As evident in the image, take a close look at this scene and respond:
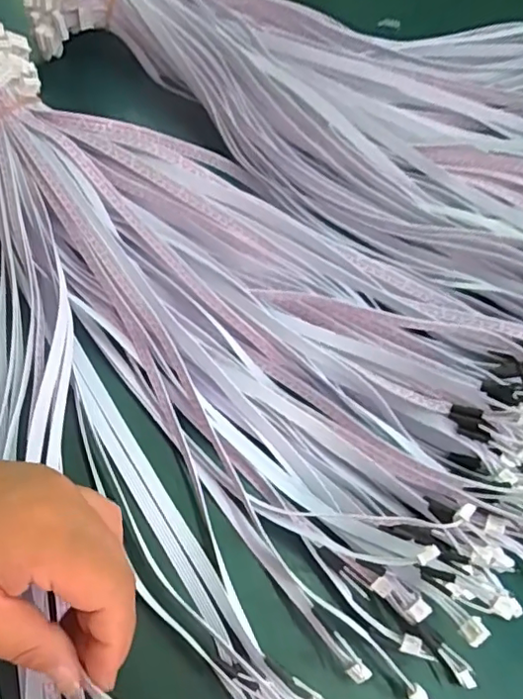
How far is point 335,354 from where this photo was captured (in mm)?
324

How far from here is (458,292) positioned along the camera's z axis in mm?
368

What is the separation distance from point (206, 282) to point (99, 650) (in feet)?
0.662

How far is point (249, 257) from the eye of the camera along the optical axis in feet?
1.133

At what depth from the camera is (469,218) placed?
389 mm

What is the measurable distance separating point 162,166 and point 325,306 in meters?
0.117

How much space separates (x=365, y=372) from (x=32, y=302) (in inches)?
7.34

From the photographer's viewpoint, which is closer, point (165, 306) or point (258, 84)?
point (165, 306)

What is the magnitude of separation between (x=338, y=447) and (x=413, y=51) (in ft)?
0.988

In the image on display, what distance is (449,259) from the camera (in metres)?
0.376

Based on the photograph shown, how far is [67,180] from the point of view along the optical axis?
1.069ft

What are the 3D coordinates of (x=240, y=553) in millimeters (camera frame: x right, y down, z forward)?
(-12, 106, 286)

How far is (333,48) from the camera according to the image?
0.435m

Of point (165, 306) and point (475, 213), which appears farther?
point (475, 213)

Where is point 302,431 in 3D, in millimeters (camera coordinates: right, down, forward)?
(18, 45, 303)

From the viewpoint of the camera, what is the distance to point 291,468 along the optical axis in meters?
0.305

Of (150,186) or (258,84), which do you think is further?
(258,84)

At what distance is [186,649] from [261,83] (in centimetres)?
33.8

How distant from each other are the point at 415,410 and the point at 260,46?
265 millimetres

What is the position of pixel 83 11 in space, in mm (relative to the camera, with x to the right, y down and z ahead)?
(-122, -215, 413)

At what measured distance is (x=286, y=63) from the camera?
421 millimetres
